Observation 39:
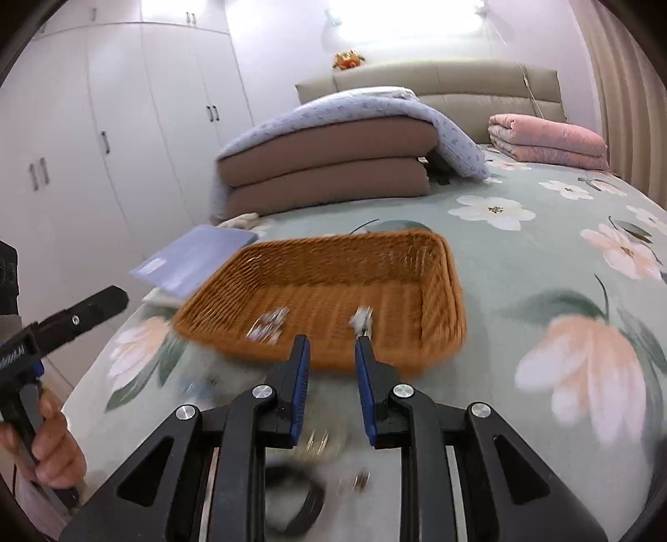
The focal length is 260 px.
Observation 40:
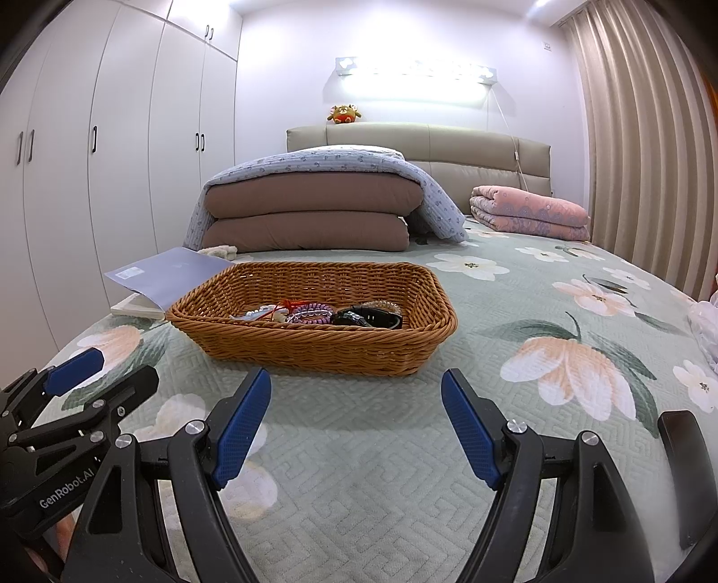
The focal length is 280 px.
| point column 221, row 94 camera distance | 144.2 centimetres |
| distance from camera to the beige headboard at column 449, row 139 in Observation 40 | 151.5 centimetres |
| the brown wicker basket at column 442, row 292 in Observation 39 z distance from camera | 20.9 centimetres |
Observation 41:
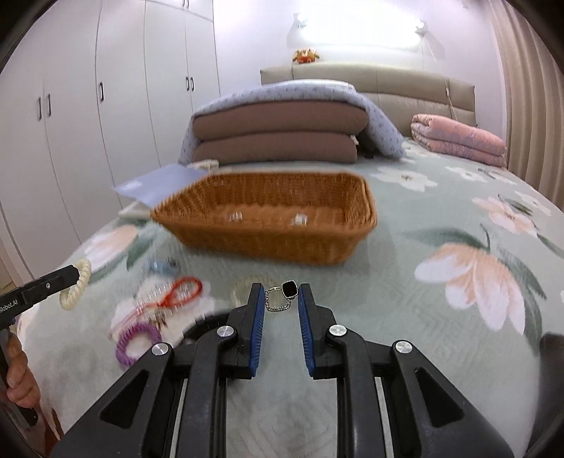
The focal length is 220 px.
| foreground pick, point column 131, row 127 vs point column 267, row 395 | Point column 267, row 395 |
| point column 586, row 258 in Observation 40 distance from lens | 74.5 centimetres |
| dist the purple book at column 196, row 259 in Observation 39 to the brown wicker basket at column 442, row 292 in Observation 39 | 46.1 centimetres |
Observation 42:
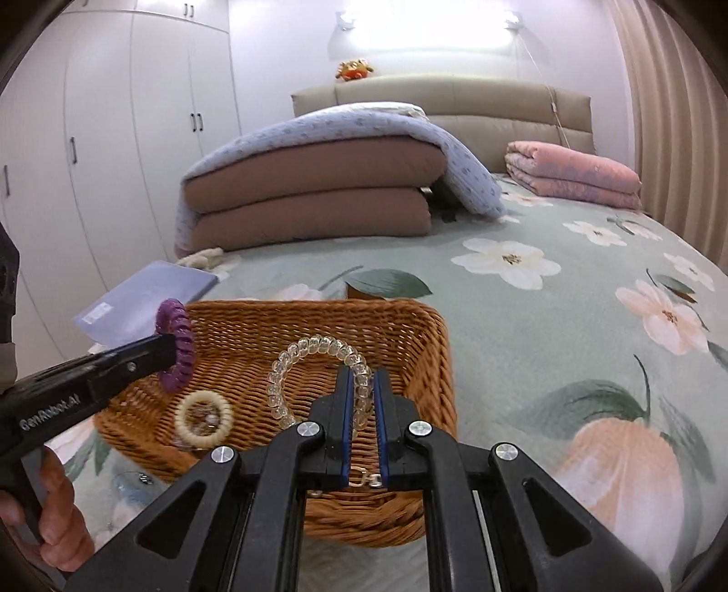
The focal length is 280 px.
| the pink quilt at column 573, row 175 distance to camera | 79.7 centimetres |
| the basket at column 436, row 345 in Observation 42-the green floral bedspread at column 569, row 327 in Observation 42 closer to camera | The basket |
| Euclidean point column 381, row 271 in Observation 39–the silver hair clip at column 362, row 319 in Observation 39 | 8.8 centimetres |
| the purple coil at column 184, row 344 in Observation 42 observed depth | 12.1 centimetres |
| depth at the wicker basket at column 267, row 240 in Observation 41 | 22.4 centimetres |
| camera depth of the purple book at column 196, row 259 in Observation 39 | 47.3 centimetres |
